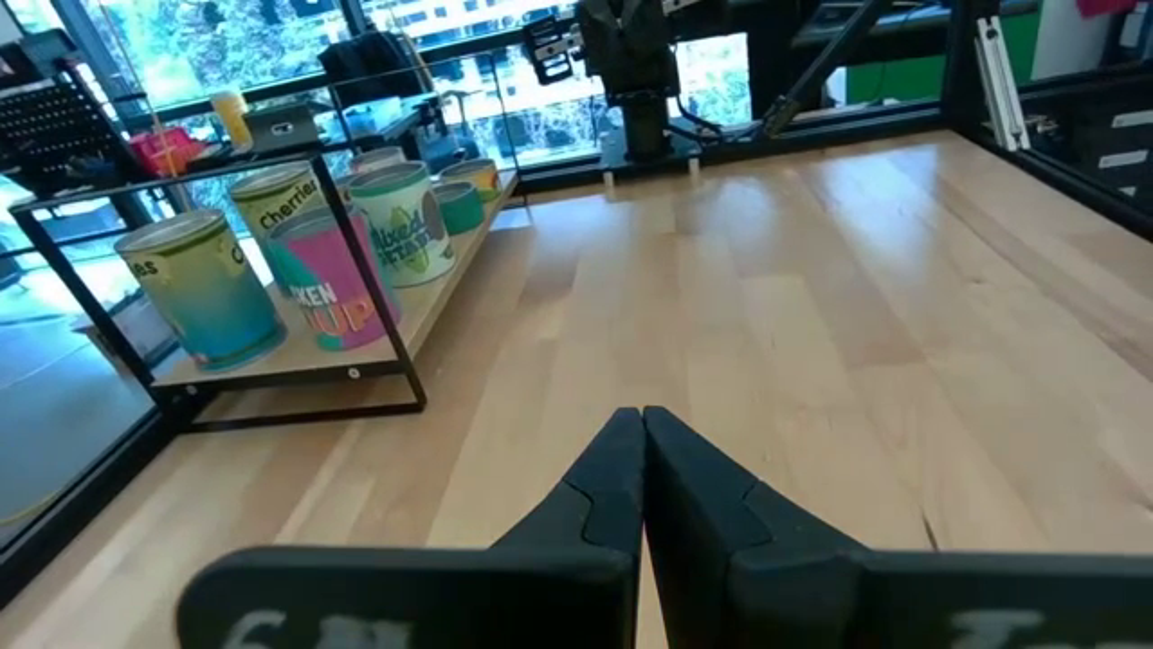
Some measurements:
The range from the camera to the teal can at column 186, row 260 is 37.2 centimeters.
